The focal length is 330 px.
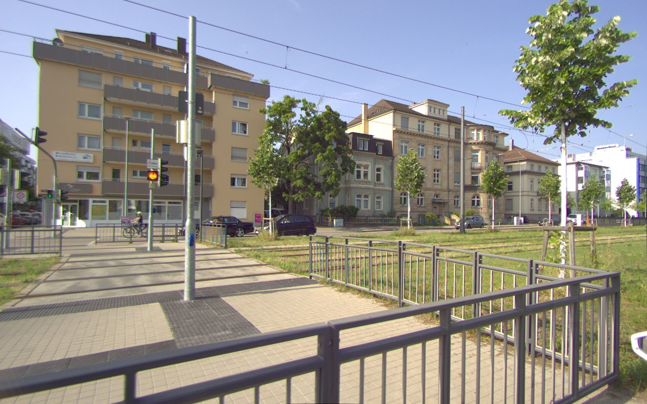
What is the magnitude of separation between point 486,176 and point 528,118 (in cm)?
2474

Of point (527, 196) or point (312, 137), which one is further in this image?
point (527, 196)

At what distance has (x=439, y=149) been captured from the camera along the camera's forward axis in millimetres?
54200

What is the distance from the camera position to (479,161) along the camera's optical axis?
2235 inches

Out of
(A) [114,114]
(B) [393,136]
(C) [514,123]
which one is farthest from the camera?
(B) [393,136]

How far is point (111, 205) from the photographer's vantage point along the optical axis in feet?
103

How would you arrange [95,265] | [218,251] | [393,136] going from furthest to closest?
[393,136], [218,251], [95,265]

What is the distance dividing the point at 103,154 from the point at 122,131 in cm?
322

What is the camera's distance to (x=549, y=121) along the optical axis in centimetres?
625

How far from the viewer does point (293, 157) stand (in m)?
33.4

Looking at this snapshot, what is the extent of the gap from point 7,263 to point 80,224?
25057mm

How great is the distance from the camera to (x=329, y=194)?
145 feet

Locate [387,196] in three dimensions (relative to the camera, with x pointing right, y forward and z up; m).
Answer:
(8.94, 48.34, 1.06)

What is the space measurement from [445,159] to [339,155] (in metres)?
21.3

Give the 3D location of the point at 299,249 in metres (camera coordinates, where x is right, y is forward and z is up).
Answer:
(-1.05, 13.22, -1.73)

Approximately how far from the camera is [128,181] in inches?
1192

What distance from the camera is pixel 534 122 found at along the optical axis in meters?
6.30

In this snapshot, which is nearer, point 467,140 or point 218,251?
point 218,251

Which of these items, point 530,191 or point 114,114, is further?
point 530,191

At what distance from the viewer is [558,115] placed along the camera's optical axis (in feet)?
18.9

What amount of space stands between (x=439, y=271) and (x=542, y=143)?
3.74 metres

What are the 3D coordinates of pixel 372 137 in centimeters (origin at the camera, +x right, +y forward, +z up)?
(665, 4740, 917)

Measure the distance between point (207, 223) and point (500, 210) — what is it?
60.6 meters
